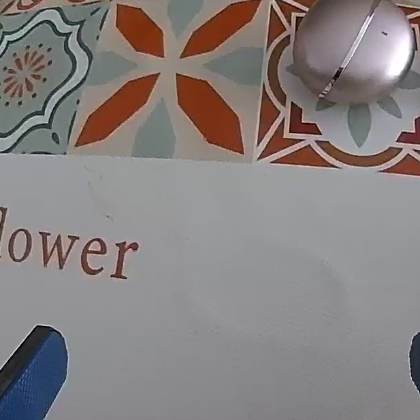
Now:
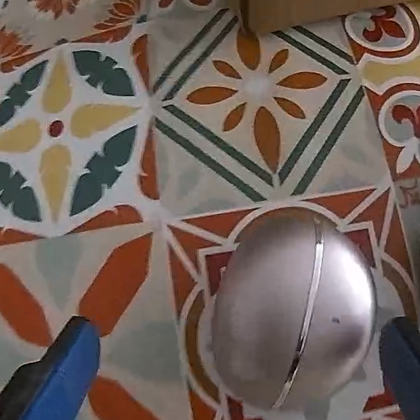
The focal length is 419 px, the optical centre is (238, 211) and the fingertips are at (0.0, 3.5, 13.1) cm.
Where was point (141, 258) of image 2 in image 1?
[248, 11]
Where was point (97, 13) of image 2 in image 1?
out of view
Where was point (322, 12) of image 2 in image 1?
out of view
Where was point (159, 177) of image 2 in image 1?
out of view
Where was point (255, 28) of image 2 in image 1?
out of view
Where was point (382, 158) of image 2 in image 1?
out of view
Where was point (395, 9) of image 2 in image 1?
out of view
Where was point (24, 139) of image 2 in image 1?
out of view
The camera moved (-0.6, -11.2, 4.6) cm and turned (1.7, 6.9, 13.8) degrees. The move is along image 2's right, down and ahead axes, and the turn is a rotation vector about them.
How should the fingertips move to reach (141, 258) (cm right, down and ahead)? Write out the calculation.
Same point in image 1: (248, 11)
Lens distortion: too large to triangulate
Estimated depth ≈ 15.5 cm
Right of the camera = (x - centre x) × depth / focal length = (141 - 238) × 15.5 / 419 = -3.6 cm
Down from the camera = (y - centre y) × depth / focal length = (258 - 211) × 15.5 / 419 = 1.7 cm
From the fingertips = (right, down, depth) - fingertips = (-3.6, 1.7, 15.5) - (0.0, 3.5, 13.1) = (-3.6, -1.8, 2.4) cm
Between the fingers? no
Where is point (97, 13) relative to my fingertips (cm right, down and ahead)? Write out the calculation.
Same point in image 1: out of view, so can't triangulate
Estimated depth ≈ 19.0 cm
Right of the camera ≈ -7.3 cm
Down from the camera ≈ -10.2 cm
From the fingertips = (right, down, depth) - fingertips = (-7.3, -10.2, 19.0) - (0.0, 3.5, 13.1) = (-7.3, -13.7, 5.9) cm
Between the fingers? no
